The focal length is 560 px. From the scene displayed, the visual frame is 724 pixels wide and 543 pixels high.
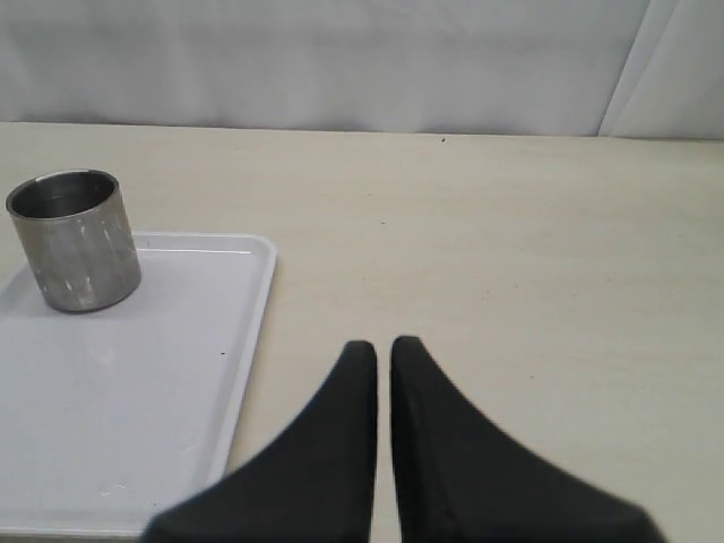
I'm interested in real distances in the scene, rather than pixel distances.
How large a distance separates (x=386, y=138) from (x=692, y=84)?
0.349 meters

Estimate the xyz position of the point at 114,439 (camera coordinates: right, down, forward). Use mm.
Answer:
(-140, 109, 320)

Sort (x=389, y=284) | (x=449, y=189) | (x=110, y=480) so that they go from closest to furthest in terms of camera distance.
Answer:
(x=110, y=480)
(x=389, y=284)
(x=449, y=189)

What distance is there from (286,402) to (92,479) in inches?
4.37

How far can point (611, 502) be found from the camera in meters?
0.060

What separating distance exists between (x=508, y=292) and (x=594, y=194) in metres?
0.209

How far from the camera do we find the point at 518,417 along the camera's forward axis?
0.343m

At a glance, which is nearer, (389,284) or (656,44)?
(389,284)

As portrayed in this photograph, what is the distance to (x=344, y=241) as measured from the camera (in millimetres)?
493

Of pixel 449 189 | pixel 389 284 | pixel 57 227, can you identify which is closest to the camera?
pixel 57 227

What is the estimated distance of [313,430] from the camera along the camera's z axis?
81mm

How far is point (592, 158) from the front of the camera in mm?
652

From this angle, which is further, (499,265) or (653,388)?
(499,265)

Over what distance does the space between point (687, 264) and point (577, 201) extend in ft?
0.394

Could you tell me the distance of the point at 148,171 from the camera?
1.919 ft

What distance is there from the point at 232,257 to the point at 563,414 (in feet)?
0.916

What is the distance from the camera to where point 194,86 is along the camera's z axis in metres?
0.665

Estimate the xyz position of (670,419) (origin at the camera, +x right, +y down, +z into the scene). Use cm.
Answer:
(19.1, 10.5, 34.7)

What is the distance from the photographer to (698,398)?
0.361 m

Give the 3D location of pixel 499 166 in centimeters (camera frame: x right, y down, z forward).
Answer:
(15.5, -9.2, 62.6)

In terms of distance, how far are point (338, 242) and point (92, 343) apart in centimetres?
20.8

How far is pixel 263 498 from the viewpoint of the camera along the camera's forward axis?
0.062 m

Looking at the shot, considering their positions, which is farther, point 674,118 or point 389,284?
point 674,118
